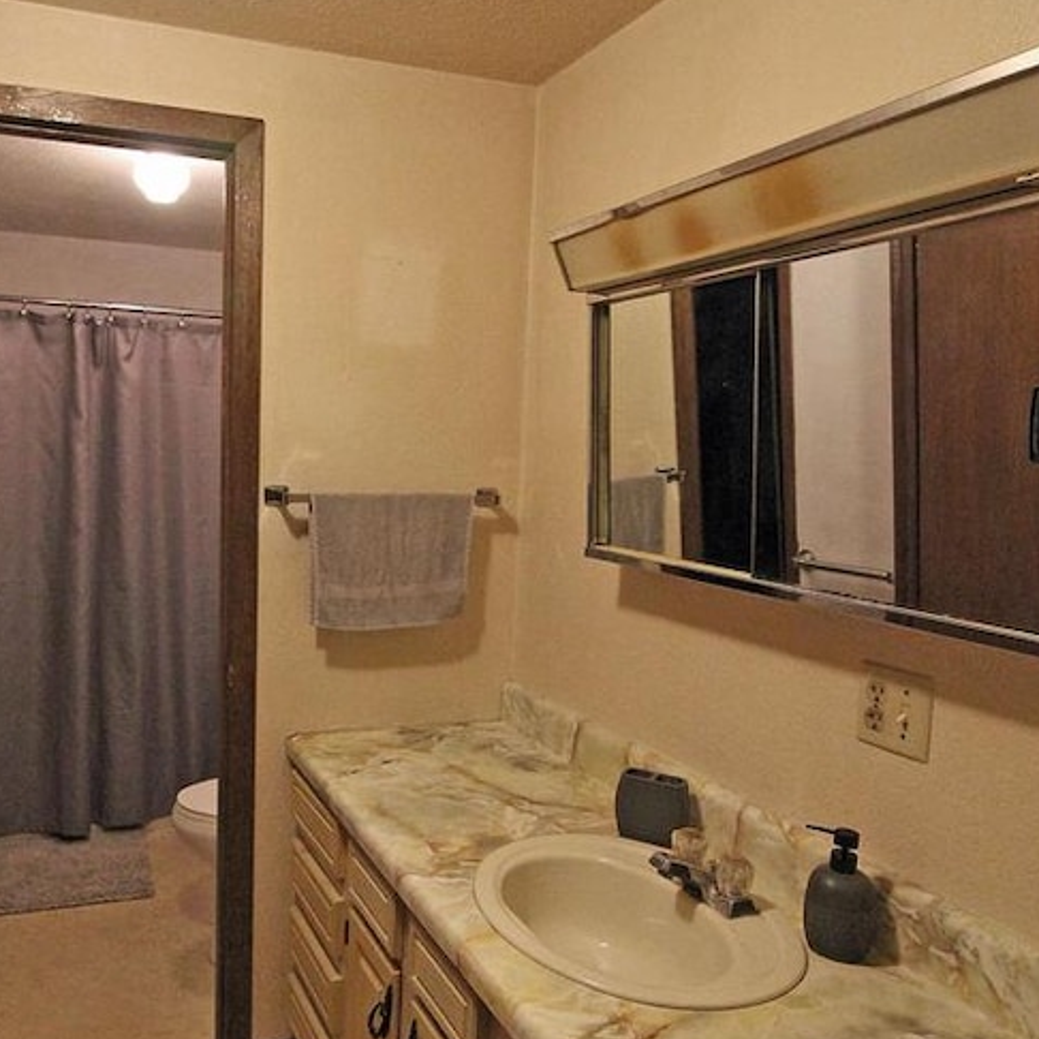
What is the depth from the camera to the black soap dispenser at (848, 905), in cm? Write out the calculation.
Edges: (846, 827), (841, 964)
True size across the view ≈ 18.0 cm
Size in pixels = √((846 - 841)² + (964 - 827)²) = 137 px
Focal length ≈ 950 px
Distance = focal length × true size / size in pixels = 950 × 18.0 / 137 = 124.8 cm
